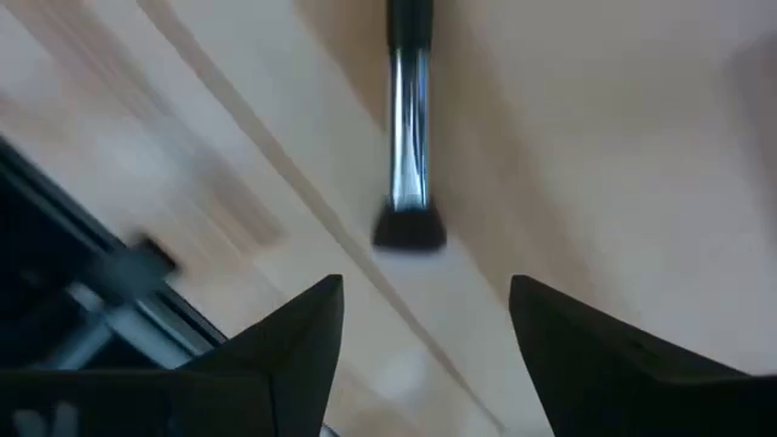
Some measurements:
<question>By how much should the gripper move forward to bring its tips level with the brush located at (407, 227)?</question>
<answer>Close to 4.0 centimeters.</answer>
